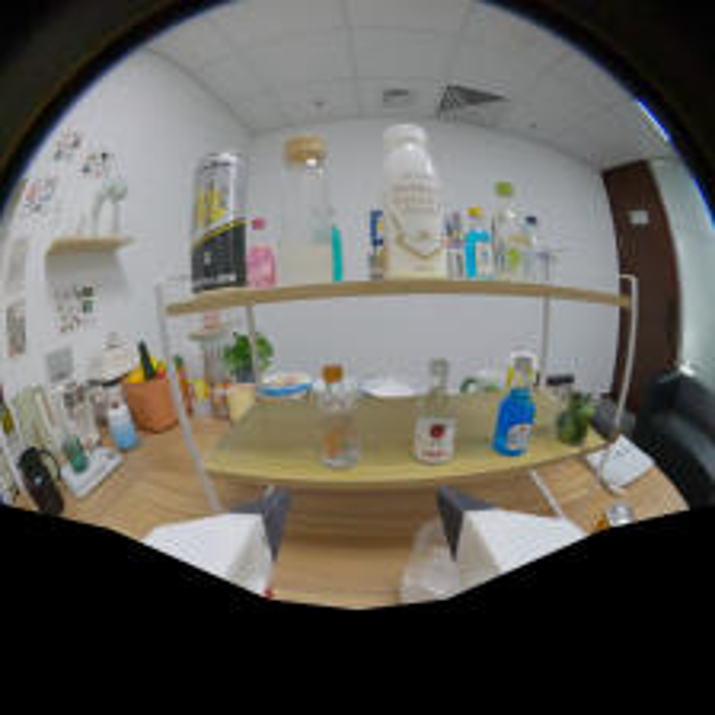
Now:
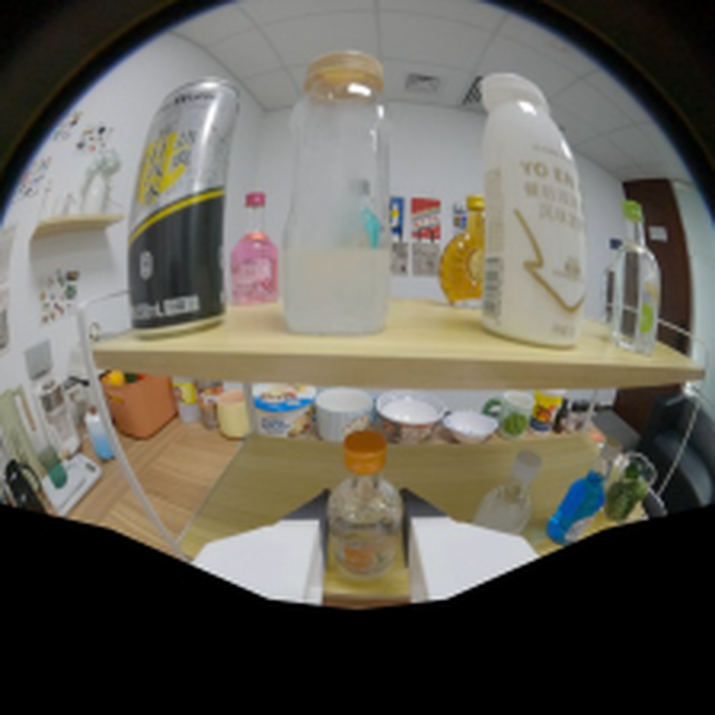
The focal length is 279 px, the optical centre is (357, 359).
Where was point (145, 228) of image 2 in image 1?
[204, 238]
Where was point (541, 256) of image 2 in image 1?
[403, 233]
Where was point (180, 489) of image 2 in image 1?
[196, 465]
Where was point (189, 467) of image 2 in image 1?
[204, 448]
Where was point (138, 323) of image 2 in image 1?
[199, 289]
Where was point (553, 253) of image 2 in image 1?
[411, 230]
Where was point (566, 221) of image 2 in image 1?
[418, 211]
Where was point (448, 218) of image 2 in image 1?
hidden
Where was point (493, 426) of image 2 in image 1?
hidden
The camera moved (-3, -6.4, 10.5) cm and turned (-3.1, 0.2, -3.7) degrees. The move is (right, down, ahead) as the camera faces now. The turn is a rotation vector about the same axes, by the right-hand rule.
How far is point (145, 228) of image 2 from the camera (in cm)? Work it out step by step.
Same point in image 1: (204, 238)
Lens distortion: too large to triangulate
Depth ≈ 8.5 cm
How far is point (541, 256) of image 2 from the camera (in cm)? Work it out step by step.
Same point in image 1: (403, 233)
Lens distortion: too large to triangulate
Depth ≈ 8.5 cm
